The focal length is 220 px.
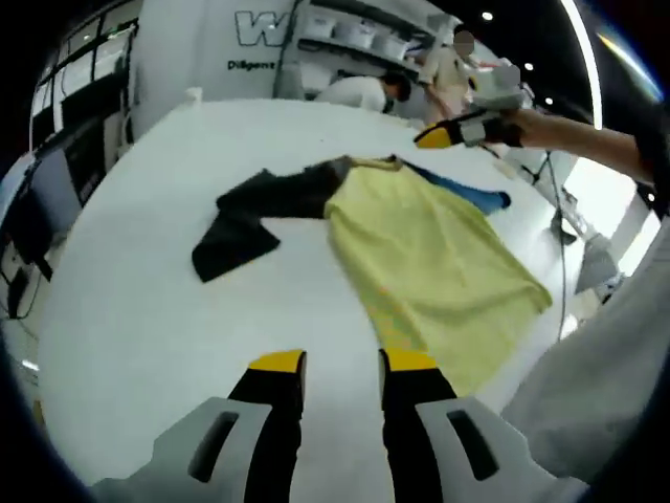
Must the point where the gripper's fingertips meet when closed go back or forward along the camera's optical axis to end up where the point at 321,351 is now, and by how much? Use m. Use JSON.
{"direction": "forward", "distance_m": 0.058}

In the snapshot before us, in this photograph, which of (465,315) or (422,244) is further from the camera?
(422,244)

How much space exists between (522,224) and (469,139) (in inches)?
17.33

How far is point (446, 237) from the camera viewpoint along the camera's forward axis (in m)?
0.336

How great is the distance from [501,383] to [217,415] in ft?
0.855

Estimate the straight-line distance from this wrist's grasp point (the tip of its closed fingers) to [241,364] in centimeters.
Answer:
9.7

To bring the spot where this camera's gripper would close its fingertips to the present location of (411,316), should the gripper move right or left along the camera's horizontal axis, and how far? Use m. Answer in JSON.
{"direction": "right", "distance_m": 0.077}

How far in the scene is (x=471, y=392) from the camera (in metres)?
0.158

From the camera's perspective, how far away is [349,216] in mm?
314

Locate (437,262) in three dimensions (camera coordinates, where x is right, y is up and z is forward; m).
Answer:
(0.133, -0.013, 0.287)

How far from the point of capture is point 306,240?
0.284 m

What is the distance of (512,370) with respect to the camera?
17.5 centimetres

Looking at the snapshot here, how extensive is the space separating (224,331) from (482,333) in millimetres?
276

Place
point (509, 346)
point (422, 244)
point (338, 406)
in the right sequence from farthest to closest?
point (422, 244) > point (509, 346) > point (338, 406)

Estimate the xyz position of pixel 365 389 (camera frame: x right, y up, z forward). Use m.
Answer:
(0.021, -0.113, 0.161)

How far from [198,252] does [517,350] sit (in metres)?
0.416

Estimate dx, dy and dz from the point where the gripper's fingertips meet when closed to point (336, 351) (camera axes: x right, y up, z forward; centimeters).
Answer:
(-0.1, -3.6, 6.0)

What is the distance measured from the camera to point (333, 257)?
0.881 ft

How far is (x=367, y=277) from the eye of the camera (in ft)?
0.813

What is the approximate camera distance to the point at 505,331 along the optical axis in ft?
0.707

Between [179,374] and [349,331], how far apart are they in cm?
16.4

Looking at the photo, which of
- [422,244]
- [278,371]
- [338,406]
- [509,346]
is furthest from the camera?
[422,244]

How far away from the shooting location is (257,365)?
0.285ft

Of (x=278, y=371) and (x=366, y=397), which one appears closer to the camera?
(x=278, y=371)

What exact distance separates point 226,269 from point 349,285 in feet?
0.450

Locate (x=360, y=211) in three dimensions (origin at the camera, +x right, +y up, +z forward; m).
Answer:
(0.031, 0.063, 0.332)

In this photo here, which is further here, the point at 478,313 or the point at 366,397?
the point at 478,313
